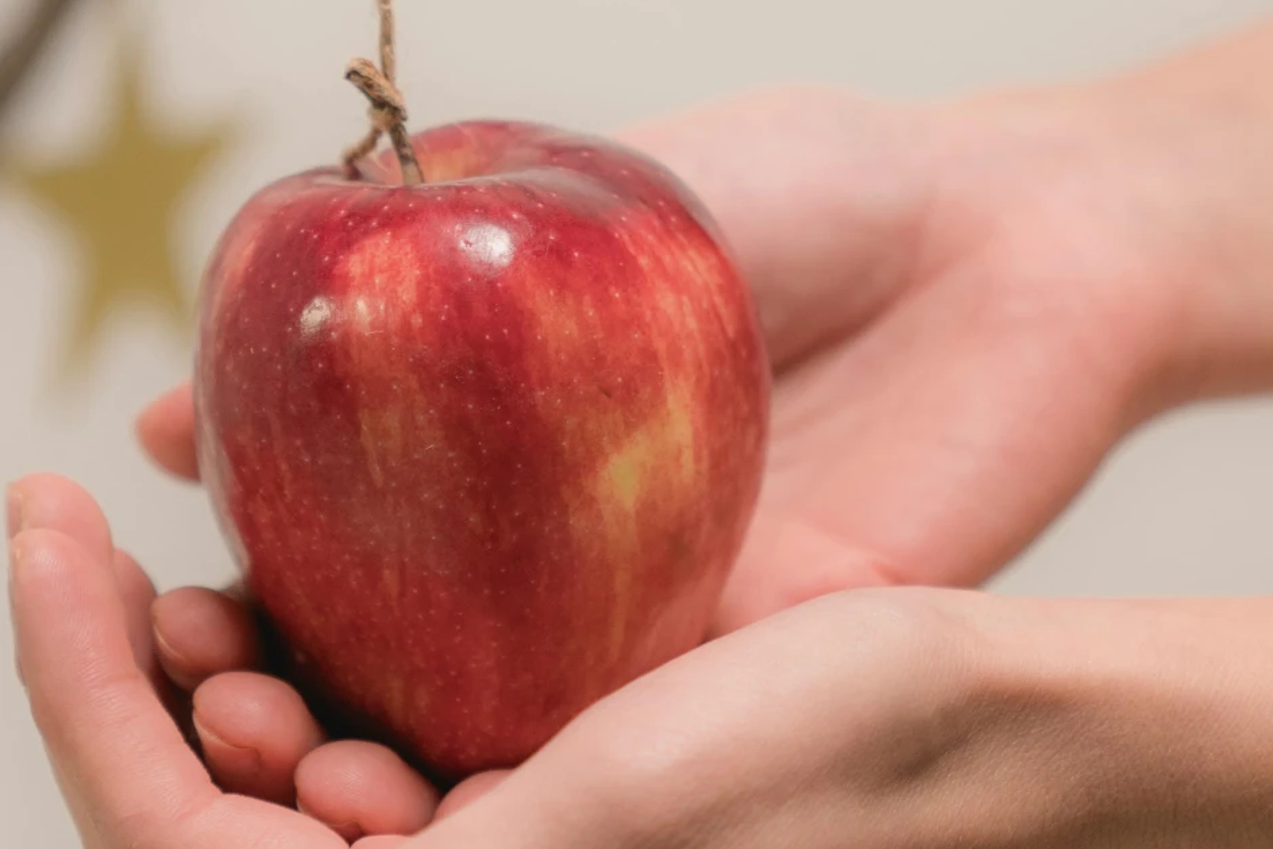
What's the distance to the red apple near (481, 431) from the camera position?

approximately 0.301 m

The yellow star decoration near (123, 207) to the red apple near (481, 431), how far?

approximately 0.208 m

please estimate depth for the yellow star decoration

approximately 0.492 m

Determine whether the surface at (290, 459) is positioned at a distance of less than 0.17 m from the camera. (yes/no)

no

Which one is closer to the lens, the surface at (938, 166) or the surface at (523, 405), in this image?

the surface at (523, 405)

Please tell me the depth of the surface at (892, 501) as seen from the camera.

approximately 0.407 m

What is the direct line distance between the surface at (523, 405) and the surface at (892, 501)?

approximately 0.121 m

